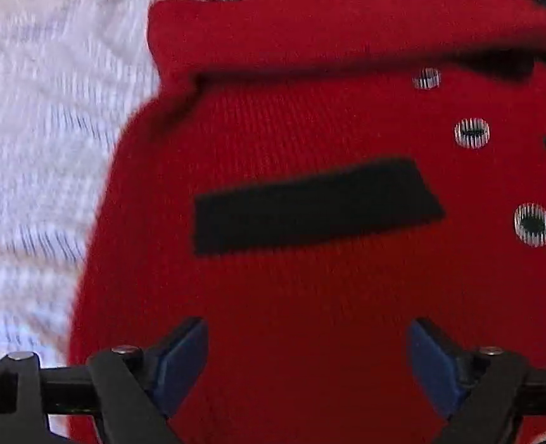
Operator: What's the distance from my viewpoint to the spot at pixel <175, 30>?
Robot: about 37.5 cm
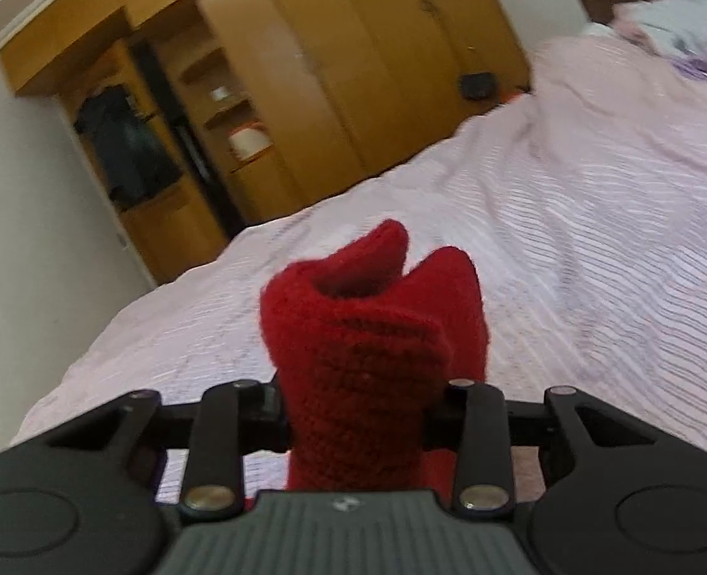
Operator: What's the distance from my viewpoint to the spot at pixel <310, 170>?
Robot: about 250.7 cm
